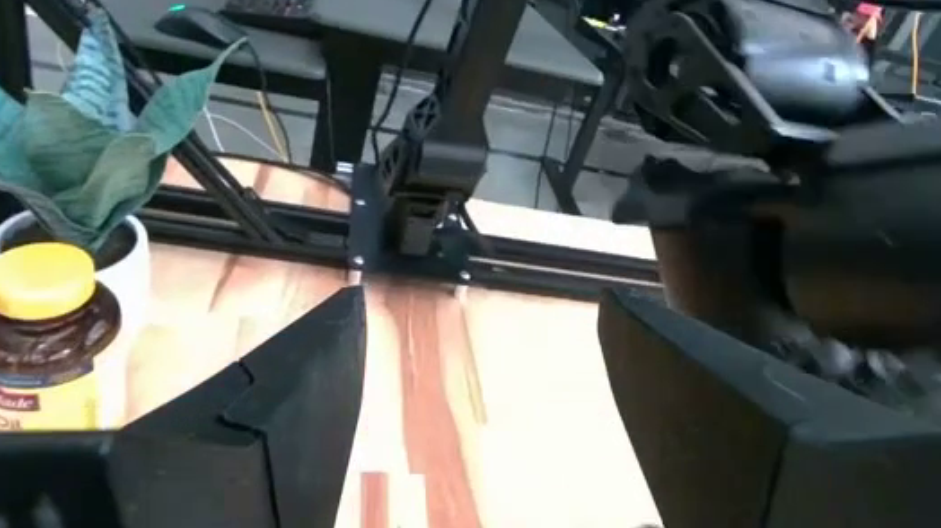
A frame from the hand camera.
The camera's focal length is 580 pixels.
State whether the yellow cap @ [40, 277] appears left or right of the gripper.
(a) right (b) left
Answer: b
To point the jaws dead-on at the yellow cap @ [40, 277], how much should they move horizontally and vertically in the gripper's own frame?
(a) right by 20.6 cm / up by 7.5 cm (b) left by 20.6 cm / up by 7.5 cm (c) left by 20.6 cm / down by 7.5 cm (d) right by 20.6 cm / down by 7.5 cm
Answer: c
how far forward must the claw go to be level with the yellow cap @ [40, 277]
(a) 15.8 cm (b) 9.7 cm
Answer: a
